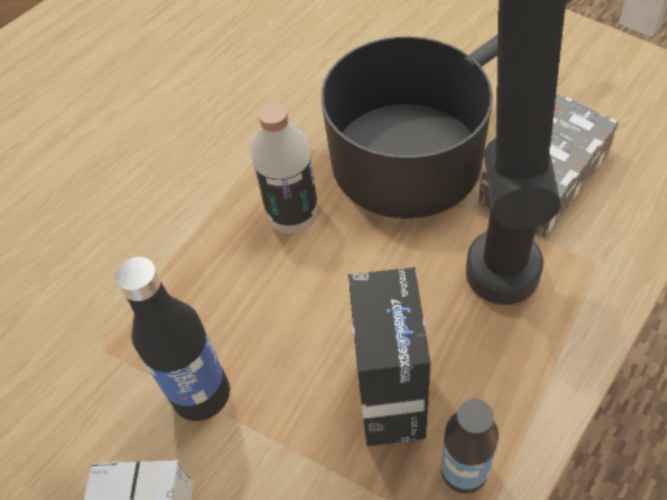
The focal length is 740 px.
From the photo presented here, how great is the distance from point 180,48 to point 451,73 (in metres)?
0.413

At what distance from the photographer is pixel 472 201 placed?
2.971 ft

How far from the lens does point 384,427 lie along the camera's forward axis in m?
0.706

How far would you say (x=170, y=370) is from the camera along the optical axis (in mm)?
678

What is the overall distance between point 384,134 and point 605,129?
0.280m

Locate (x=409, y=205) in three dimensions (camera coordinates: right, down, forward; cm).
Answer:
(9.0, -5.3, 87.4)

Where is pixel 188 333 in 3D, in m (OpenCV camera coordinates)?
(-0.124, 0.072, 0.662)

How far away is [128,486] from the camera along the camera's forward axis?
0.681 m

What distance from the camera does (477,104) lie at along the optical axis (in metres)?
0.913

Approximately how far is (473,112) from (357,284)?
0.385m

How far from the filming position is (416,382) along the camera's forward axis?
24.71 inches

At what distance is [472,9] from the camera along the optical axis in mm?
1111

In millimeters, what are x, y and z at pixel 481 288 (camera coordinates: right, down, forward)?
(163, 42, 809)

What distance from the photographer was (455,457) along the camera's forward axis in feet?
2.102

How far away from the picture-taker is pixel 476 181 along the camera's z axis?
0.914 meters
